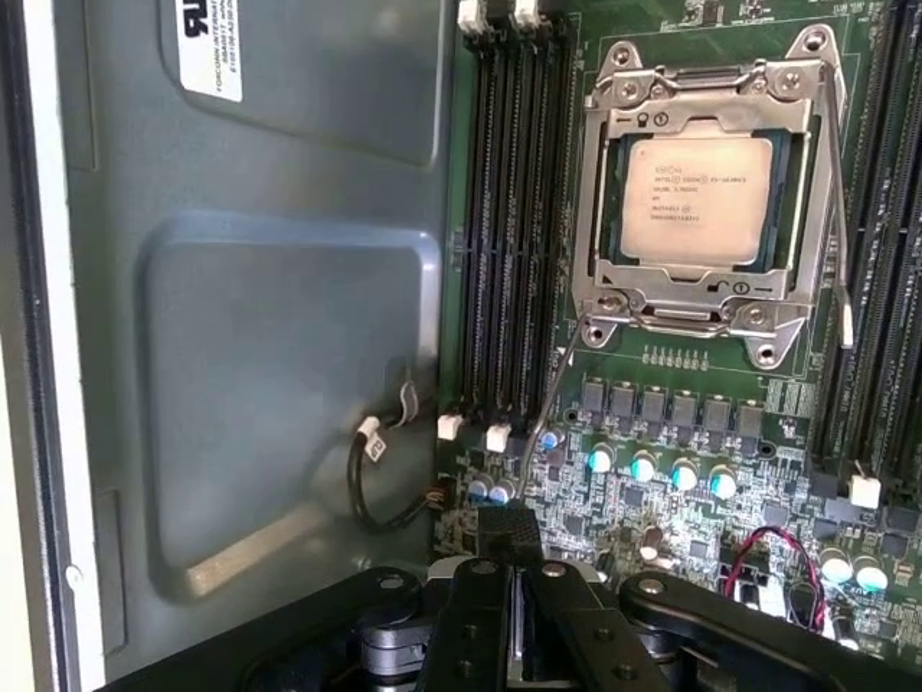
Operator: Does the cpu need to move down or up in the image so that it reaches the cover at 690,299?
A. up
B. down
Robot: B
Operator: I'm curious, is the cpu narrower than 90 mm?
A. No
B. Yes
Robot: B
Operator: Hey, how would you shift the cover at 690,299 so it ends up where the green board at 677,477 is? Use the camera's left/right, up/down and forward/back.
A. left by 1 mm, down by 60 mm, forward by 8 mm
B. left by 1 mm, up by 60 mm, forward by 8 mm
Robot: A
